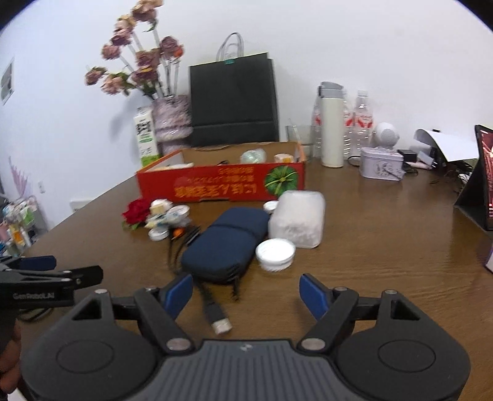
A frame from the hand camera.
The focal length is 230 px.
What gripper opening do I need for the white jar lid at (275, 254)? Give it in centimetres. 4.1 centimetres wide.
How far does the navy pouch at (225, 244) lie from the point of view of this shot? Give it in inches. Somewhere near 9.6 inches.
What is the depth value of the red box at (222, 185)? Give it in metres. 0.399 metres from the camera.
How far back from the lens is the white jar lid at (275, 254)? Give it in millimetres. Around 241 millimetres.
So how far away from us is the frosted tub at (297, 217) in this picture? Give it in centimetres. It's 26.8 centimetres away.
